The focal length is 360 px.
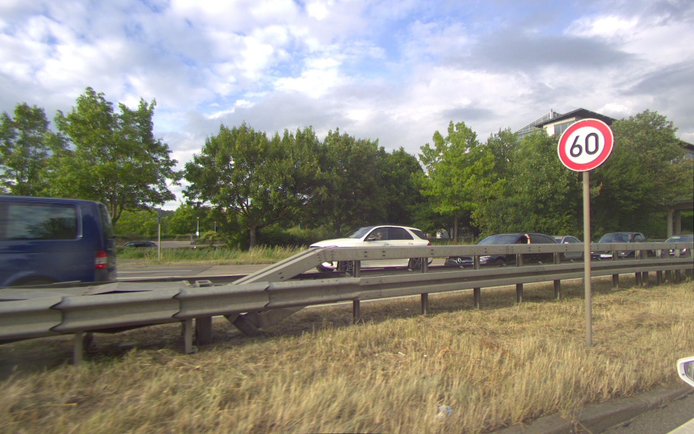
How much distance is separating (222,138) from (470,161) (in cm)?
2360

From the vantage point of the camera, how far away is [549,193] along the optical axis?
34.9 meters

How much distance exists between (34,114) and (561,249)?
40.4m

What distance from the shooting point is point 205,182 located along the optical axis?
964 inches

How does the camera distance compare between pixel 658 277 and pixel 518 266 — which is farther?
pixel 658 277

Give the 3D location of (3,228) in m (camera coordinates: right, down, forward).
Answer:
(-5.09, 0.13, 5.23)

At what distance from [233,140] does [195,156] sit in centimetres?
656

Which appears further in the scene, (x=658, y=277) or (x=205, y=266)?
(x=205, y=266)

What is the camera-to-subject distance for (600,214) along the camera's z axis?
3859 cm

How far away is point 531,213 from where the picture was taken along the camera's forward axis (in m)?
32.6

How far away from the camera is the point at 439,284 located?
583 cm

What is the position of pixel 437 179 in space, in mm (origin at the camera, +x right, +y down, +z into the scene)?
(8476, -3715, 34117)

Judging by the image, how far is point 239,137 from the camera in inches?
977

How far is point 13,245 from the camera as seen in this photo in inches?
205

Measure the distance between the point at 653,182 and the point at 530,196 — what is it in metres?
17.6

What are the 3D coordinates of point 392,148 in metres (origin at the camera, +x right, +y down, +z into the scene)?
(6.18, -9.89, 51.75)

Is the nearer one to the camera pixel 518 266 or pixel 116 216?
pixel 116 216

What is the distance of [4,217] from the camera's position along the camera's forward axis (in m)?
5.29

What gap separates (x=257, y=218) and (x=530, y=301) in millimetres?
23014

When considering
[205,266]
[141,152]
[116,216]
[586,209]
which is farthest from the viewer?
[586,209]

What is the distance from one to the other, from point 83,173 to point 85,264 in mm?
19781

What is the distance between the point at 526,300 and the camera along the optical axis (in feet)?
22.8

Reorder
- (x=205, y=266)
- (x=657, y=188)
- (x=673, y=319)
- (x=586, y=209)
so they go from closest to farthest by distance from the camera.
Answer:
(x=673, y=319) → (x=205, y=266) → (x=586, y=209) → (x=657, y=188)
